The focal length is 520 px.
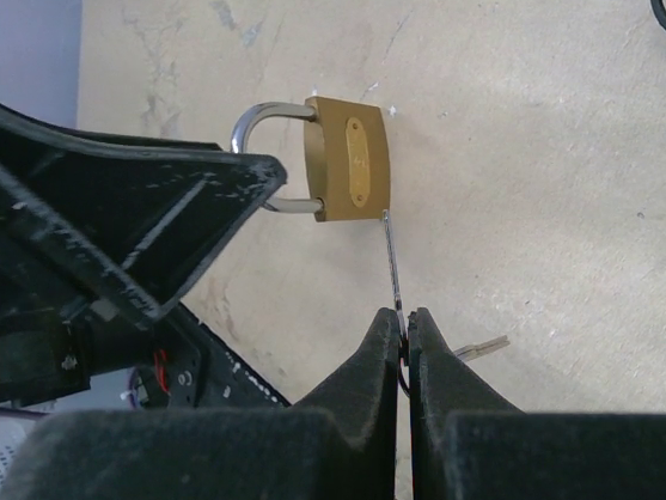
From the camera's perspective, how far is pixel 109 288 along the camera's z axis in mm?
192

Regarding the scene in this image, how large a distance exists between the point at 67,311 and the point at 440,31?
22.0cm

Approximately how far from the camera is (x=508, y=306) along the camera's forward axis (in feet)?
0.85

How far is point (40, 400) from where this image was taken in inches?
17.49

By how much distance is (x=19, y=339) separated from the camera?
43.8 cm

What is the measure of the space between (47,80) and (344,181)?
532mm

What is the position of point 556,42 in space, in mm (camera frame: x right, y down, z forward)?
(103, -96, 229)

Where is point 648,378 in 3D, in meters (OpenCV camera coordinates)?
(0.139, 0.057, 0.209)

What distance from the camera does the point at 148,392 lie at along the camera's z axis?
0.57 metres

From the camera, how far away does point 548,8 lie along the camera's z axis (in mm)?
231

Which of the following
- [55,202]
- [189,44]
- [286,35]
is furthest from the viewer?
[189,44]

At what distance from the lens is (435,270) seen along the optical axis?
0.955ft

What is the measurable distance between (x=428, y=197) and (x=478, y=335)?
82 millimetres

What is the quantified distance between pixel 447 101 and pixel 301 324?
0.19m

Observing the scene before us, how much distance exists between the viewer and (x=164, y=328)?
20.46 inches

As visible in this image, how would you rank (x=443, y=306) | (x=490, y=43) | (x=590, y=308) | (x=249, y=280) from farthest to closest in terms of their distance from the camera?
(x=249, y=280) > (x=443, y=306) > (x=490, y=43) > (x=590, y=308)

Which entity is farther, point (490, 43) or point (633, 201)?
point (490, 43)

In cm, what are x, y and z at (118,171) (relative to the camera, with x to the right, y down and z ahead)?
(-7.3, -2.7, 19.3)

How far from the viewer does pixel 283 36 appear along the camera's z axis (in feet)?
1.22

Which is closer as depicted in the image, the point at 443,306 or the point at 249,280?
the point at 443,306

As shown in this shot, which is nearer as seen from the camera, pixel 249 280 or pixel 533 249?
pixel 533 249

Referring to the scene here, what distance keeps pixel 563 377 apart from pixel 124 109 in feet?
1.65

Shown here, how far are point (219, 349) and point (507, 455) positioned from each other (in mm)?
456
